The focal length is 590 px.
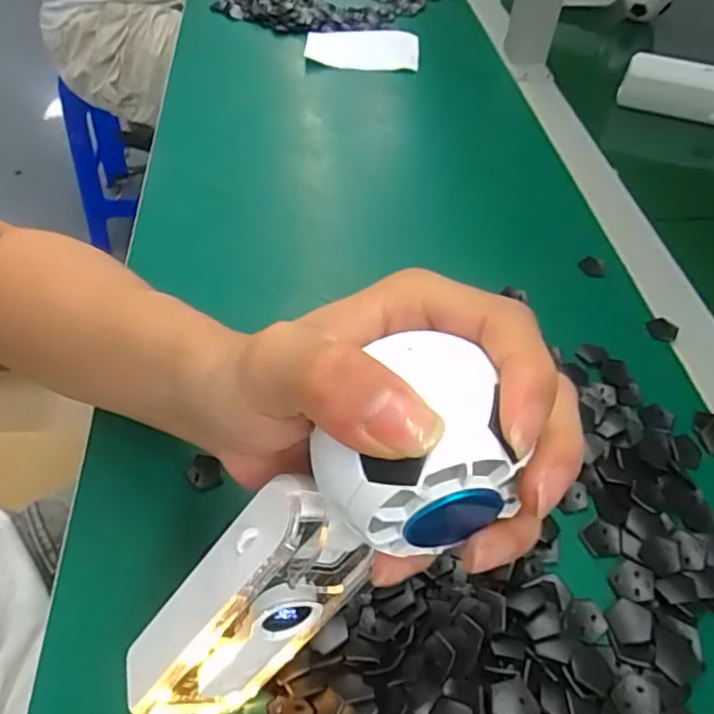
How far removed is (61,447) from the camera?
919mm

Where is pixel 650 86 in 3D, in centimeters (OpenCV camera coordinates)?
(27.4, -25.3, 54.9)

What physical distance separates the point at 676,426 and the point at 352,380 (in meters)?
0.264

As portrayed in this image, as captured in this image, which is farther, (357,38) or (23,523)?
(357,38)

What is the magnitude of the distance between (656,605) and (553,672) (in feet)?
0.197

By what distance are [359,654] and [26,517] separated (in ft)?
1.163

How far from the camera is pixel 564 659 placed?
0.242 meters

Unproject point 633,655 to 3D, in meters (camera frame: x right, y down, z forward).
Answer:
(0.117, 0.127, 0.250)

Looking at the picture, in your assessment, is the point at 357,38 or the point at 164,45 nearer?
the point at 357,38

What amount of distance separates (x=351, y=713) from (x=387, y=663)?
2.5cm

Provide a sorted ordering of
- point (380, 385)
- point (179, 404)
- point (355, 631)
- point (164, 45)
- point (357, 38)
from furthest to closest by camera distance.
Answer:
point (164, 45) → point (357, 38) → point (355, 631) → point (179, 404) → point (380, 385)

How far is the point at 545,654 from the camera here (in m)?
0.245

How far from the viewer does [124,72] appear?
1.142 metres

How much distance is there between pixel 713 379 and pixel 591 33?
59.2cm

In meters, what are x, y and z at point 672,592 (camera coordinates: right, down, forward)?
(0.143, 0.107, 0.266)

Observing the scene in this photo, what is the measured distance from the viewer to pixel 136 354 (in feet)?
0.812

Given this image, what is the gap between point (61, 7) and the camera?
43.26 inches

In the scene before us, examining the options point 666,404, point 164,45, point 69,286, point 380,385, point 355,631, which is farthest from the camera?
point 164,45

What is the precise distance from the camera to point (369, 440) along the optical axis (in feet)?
0.448

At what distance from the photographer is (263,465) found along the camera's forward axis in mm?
203

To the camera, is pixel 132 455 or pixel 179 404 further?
pixel 132 455

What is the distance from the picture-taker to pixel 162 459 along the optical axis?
299mm

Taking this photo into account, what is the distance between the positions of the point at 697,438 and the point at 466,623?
0.175 meters
